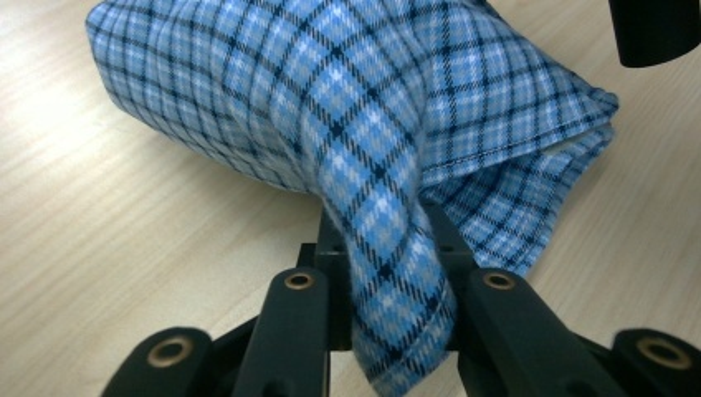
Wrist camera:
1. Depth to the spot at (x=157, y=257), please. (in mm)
about 155 mm
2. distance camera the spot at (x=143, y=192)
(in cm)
about 17.0 cm
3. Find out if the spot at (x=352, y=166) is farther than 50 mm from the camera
yep
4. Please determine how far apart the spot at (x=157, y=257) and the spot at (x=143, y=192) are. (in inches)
about 1.4 in
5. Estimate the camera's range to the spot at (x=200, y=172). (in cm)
about 17.6 cm
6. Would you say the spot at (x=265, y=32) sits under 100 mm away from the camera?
yep
